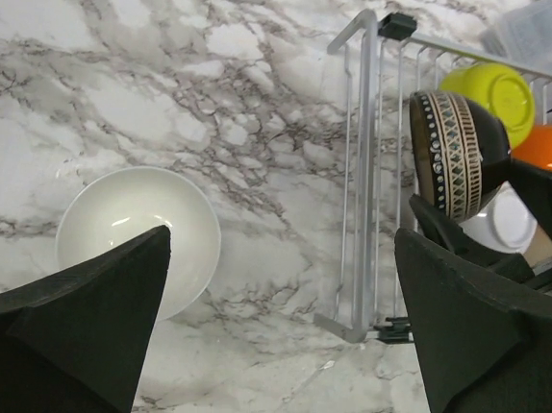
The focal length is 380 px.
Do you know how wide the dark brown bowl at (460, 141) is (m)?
For the dark brown bowl at (460, 141), the width is 0.067 metres.
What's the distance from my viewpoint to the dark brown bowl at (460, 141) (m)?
In camera coordinates, the dark brown bowl at (460, 141) has a depth of 0.251 metres.
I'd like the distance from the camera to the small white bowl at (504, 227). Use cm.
The small white bowl at (504, 227) lies at roughly 36.2 centimetres from the camera.
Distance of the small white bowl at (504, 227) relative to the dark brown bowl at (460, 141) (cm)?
The small white bowl at (504, 227) lies at a distance from the dark brown bowl at (460, 141) of about 15.9 centimetres.
